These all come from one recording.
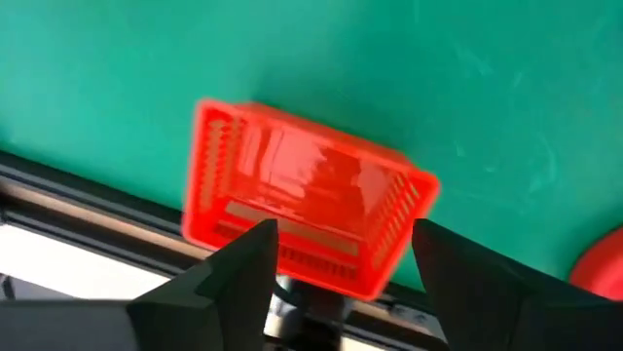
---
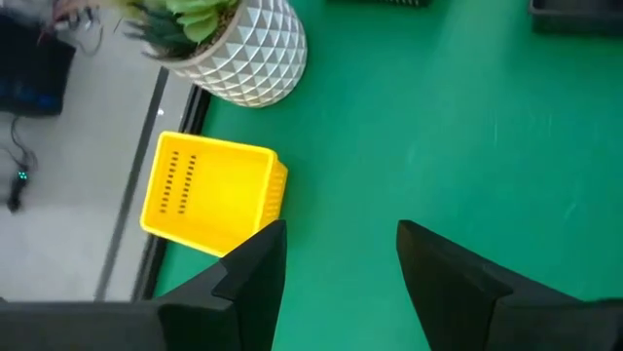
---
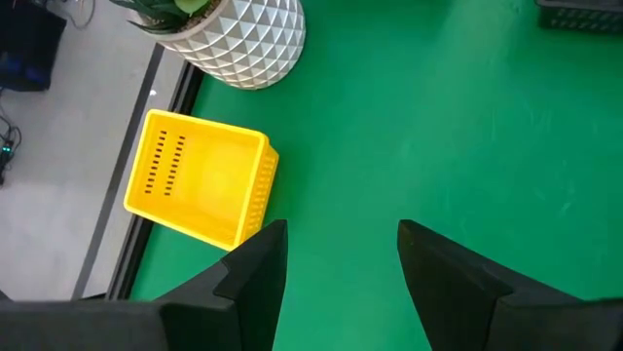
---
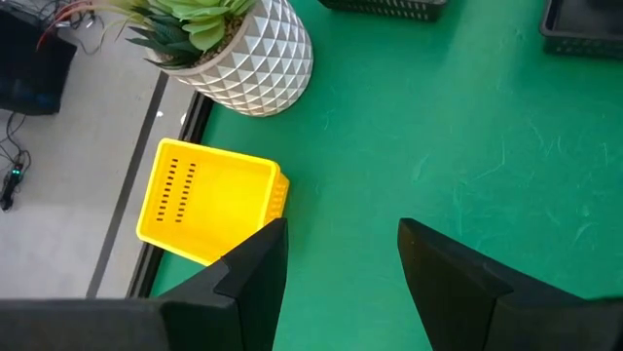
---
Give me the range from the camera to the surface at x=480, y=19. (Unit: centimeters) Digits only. 30.4
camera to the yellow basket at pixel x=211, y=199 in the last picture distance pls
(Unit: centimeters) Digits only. 38.3
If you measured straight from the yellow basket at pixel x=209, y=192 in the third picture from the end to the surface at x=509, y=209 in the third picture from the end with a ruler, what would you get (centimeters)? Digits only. 32.4
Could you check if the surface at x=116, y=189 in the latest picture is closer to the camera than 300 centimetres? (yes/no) Yes
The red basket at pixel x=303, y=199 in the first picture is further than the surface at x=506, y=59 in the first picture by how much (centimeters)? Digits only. 6.3
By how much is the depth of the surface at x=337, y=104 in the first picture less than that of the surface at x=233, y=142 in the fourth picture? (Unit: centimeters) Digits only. 16.2
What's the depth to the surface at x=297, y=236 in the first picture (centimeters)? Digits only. 27.6
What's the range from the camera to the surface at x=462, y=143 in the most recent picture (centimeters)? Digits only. 29.6
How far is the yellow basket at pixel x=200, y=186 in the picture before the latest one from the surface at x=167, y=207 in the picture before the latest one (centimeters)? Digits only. 4.4
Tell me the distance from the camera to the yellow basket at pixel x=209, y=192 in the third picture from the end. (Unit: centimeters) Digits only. 39.1
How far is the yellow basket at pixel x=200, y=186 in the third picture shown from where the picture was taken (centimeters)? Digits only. 37.8
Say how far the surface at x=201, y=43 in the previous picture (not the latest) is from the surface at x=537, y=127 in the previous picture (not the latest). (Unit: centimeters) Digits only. 29.7
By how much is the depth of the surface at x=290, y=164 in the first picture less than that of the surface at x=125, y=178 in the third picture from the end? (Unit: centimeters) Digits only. 147.5
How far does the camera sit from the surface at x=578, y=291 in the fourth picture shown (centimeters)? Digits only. 25.0
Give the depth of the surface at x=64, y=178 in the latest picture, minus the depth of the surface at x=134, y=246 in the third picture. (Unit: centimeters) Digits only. 149.1
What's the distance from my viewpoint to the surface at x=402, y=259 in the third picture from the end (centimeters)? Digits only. 10.1
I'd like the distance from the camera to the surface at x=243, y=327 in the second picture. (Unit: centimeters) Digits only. 6.1
